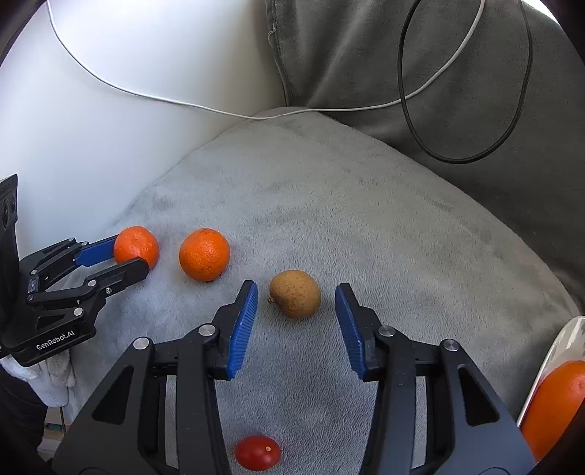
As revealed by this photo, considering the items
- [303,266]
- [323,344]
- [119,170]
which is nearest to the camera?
[323,344]

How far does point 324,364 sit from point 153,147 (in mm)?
259

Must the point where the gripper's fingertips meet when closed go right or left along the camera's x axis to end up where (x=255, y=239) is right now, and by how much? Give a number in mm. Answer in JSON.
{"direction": "left", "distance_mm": 29}

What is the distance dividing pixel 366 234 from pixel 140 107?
244 millimetres

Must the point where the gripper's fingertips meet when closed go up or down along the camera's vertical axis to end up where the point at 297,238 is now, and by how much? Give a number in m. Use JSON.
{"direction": "up", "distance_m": 0.031}

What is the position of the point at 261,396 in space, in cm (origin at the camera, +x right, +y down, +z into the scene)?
(-1.9, 9.7, 10.5)

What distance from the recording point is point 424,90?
145 mm

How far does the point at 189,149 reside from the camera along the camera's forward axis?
239mm

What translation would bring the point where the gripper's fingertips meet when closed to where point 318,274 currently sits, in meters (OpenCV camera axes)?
(0.015, -0.008, 0.013)

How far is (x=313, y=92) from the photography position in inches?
9.56

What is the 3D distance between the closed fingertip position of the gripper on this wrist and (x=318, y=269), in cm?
2.4

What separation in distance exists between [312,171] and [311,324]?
0.409 ft

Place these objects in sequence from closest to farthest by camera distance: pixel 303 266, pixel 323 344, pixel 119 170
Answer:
pixel 323 344 → pixel 303 266 → pixel 119 170

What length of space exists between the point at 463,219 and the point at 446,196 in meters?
0.026

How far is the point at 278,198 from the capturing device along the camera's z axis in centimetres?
18.0

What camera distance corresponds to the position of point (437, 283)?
12.5 centimetres

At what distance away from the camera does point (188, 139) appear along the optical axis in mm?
230

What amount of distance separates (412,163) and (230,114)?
0.684ft

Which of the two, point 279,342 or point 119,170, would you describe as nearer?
point 279,342

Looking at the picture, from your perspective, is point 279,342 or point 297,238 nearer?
point 279,342

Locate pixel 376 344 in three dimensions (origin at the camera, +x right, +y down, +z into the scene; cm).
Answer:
(3.0, 4.2, 7.1)

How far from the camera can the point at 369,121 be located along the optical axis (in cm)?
21.7

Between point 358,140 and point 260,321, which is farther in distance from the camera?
point 358,140

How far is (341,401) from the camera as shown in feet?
0.323

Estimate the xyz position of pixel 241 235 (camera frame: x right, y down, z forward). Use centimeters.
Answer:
(-3.9, 0.4, 16.6)

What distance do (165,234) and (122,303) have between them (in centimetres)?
7.3

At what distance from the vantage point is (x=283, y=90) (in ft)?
0.904
